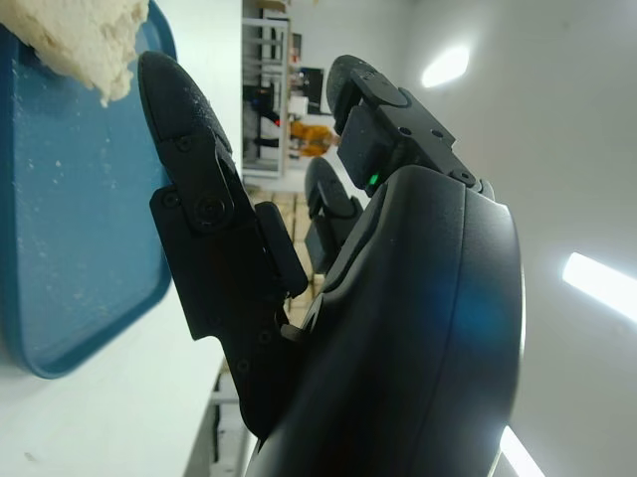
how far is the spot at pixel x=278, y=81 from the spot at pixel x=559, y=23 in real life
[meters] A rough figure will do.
Close to 2.92 m.
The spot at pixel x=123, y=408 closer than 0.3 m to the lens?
yes
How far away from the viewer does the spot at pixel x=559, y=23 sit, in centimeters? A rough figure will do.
Close to 216 cm.
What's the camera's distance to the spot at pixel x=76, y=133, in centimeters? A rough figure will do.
It's about 15 cm away.
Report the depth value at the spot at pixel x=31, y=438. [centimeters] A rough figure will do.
14 cm from the camera.
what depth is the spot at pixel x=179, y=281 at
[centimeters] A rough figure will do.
The spot at pixel x=179, y=281 sits about 7 cm away.
